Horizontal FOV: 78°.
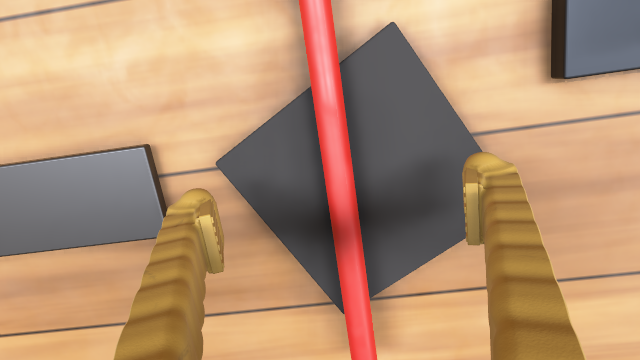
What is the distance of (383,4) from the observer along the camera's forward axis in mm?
249

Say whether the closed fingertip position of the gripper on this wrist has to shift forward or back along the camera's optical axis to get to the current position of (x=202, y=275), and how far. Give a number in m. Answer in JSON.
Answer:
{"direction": "back", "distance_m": 0.057}

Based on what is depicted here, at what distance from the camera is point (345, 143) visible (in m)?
0.245

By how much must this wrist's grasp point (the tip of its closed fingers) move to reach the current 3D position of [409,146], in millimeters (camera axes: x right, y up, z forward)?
(48, 36, 28)

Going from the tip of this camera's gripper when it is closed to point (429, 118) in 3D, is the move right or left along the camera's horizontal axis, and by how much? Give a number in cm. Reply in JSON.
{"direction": "right", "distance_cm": 6.0}

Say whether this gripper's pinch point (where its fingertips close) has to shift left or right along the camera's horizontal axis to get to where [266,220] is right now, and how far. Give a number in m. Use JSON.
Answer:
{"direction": "left", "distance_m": 0.049}

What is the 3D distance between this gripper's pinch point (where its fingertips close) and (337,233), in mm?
33

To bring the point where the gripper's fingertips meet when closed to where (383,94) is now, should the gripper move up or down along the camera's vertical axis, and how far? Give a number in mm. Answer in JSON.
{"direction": "up", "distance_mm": 68}

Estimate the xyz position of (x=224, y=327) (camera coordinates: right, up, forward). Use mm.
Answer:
(-78, -121, 323)

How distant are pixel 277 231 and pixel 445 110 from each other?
0.464 feet

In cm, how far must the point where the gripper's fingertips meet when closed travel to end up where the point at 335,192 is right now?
1.7

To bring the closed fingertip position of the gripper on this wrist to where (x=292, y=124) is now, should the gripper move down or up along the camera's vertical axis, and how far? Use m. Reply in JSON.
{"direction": "up", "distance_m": 0.050}

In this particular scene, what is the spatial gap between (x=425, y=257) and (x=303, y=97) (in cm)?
14.2

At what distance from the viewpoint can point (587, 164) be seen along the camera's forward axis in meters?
0.271

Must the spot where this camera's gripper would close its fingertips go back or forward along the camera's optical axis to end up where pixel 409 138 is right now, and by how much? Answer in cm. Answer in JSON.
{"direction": "forward", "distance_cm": 2.7}

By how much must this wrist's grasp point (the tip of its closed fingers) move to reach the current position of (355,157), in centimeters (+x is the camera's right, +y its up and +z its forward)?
(1.3, 2.9, 3.2)

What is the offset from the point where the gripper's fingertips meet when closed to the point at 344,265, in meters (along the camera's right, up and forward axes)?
(0.005, -0.043, 0.028)

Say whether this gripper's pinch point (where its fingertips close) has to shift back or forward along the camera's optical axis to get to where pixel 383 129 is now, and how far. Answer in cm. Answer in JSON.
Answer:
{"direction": "forward", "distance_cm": 2.6}

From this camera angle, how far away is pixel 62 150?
287mm

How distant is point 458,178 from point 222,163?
16.1 cm
